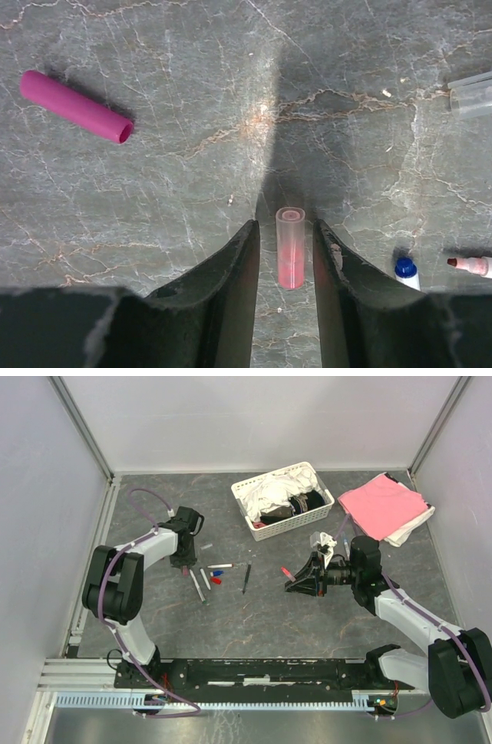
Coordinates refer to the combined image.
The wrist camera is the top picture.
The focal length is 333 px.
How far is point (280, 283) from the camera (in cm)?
15.8
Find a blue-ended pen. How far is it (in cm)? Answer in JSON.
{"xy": [406, 270], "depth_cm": 14.8}
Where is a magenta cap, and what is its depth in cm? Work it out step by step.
Position in the image: (75, 107)
Endpoints: (68, 119), (81, 95)
Size in the image = sqrt((81 - 68)^2 + (119 - 95)^2) = 27 px
Actual size: about 1.1 cm
Depth = focal length * actual size / size in the image = 333 * 1.1 / 27 = 13.6 cm
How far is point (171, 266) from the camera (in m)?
0.176
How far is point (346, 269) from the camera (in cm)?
8.9
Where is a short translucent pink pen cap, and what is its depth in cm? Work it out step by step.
Position in the image: (291, 245)
Endpoints: (277, 248), (305, 247)
Size in the image = sqrt((305 - 277)^2 + (248 - 247)^2) = 28 px
Actual size: about 1.3 cm
Depth = focal length * actual size / size in the image = 333 * 1.3 / 28 = 15.5 cm
